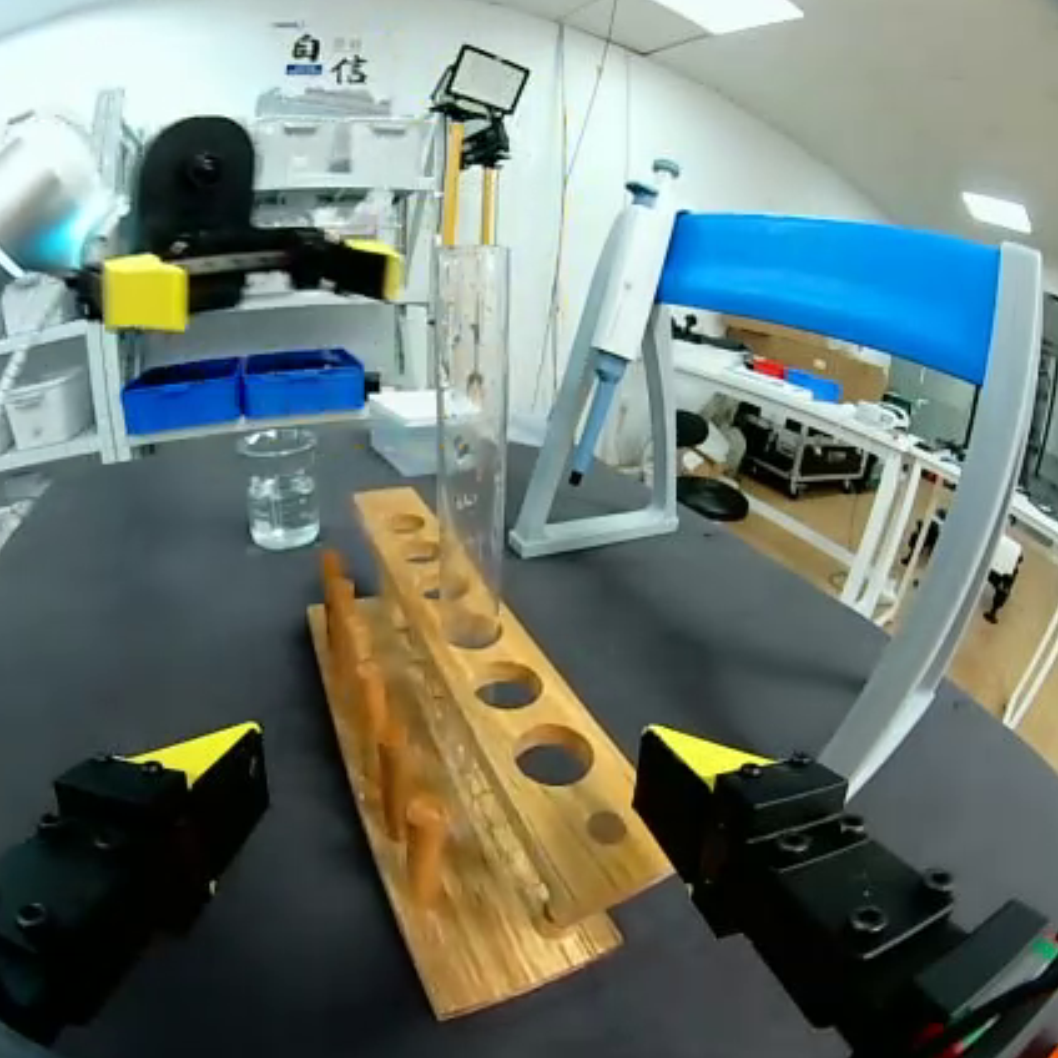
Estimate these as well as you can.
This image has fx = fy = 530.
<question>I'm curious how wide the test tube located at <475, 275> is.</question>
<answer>1.8 cm.</answer>
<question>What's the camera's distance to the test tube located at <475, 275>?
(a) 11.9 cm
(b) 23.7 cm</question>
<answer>a</answer>
